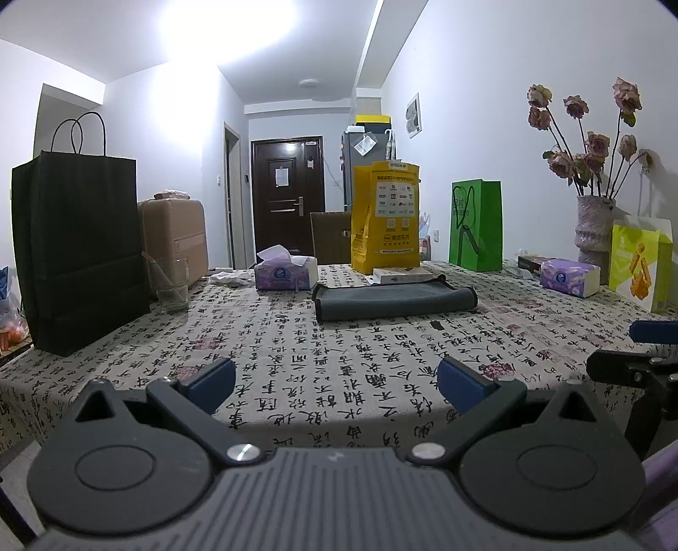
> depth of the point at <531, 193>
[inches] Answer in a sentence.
Looking through the camera, the point at <531, 193> is about 43.0 in away.
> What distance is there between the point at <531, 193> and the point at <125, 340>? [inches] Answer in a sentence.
The point at <531, 193> and the point at <125, 340> sit about 55.4 in from each other.
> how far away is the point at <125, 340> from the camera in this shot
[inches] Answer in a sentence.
From where the picture was taken, the point at <125, 340> is about 17.1 in away.
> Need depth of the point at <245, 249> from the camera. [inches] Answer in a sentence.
The camera's distance to the point at <245, 249> comes out to 181.1 in.
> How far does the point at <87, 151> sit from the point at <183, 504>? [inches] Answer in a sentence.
distance from the point at <183, 504> to the point at <87, 151> is roughly 159.8 in
